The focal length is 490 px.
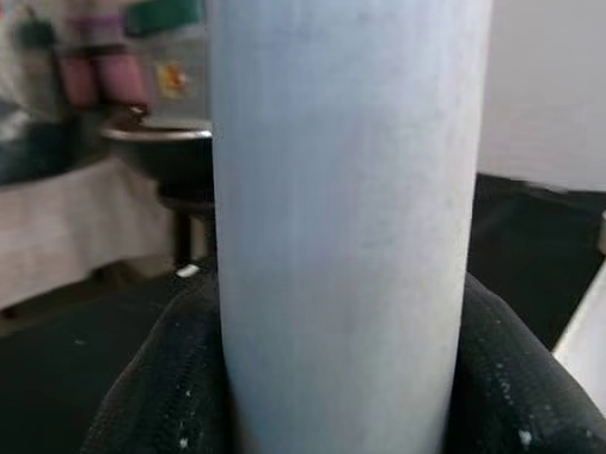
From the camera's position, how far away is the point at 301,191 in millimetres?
55

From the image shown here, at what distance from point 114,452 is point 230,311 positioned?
0.021m

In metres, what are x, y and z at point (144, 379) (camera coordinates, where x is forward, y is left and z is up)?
(0.061, 0.021, -0.020)

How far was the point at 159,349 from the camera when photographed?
65 mm

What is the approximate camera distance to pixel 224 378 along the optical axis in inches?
2.66

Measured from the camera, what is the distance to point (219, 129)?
62 mm

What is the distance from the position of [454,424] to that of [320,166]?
42 mm

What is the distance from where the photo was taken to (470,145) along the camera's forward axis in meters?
0.060

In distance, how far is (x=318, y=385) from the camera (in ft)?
0.193

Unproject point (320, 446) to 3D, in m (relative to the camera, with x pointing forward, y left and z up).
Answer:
(0.061, -0.002, -0.028)

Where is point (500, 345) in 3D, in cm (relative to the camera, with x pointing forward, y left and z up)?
(6.5, -2.6, -1.6)

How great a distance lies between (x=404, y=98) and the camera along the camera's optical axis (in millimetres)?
54

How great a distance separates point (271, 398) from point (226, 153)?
32mm

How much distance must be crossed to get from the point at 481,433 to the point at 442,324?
15 mm

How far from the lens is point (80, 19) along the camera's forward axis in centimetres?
83.0

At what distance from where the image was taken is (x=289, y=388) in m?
0.060
